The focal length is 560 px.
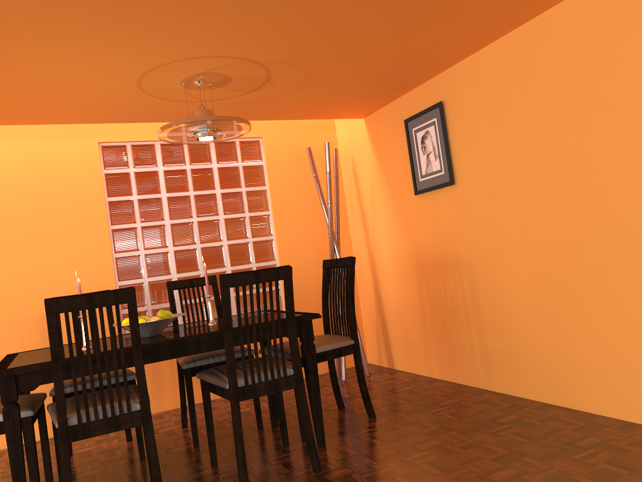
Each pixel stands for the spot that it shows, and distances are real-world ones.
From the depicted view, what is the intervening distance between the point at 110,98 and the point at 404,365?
7.83 feet

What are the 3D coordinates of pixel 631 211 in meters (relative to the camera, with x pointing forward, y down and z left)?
(2.10, -0.11, -1.17)

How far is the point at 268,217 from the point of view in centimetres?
390

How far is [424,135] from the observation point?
318cm

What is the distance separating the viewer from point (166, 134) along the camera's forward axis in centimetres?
256

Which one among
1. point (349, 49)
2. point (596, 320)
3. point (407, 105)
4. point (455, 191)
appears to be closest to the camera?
point (596, 320)

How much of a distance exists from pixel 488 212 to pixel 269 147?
5.68 feet

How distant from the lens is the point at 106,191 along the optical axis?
3459 millimetres

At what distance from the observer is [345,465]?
7.07 ft

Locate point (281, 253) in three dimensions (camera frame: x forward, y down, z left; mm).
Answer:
(3897, 86, 279)

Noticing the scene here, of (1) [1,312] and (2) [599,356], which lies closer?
(2) [599,356]

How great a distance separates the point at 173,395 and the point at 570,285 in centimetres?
243

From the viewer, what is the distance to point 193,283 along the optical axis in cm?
314

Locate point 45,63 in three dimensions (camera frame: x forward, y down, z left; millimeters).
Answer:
(2180, -697, 1080)

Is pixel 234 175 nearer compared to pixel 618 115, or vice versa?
pixel 618 115

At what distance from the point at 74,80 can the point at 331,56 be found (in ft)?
3.71

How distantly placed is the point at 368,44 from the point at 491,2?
54 centimetres

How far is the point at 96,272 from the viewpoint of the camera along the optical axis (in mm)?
3385

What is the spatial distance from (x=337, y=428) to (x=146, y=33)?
1.90 metres

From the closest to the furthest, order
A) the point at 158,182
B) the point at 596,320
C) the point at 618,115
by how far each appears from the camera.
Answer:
the point at 618,115 < the point at 596,320 < the point at 158,182

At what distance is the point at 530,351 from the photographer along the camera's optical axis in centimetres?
264

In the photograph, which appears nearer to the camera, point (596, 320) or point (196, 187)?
point (596, 320)

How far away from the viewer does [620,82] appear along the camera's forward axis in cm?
209
